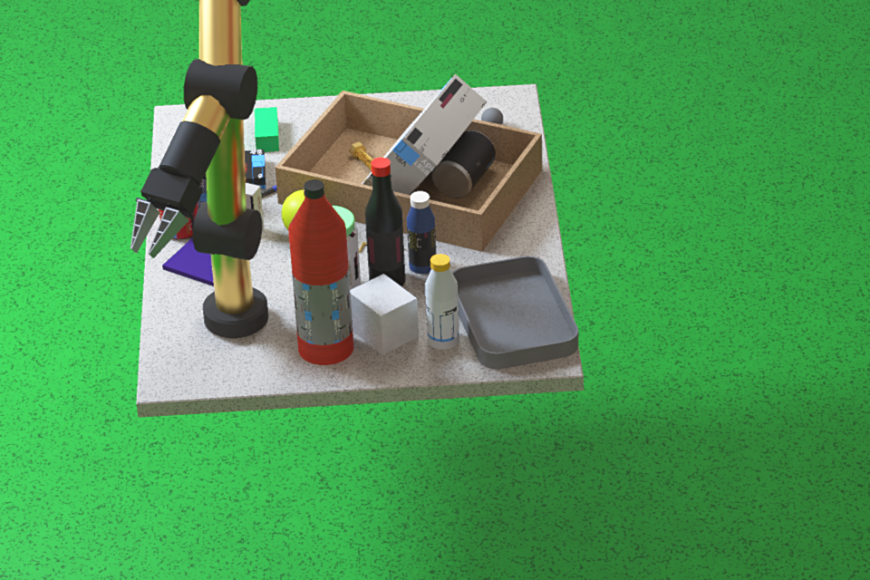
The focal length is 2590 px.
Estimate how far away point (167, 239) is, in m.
3.716
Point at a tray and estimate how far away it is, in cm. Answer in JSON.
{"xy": [515, 313], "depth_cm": 413.5}
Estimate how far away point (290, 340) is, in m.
4.103
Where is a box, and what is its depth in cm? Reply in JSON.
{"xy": [384, 314], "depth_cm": 402.2}
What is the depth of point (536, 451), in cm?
497.2
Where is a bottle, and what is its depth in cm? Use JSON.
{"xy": [441, 304], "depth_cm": 401.8}
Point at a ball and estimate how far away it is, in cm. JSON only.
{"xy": [492, 116], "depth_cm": 454.6}
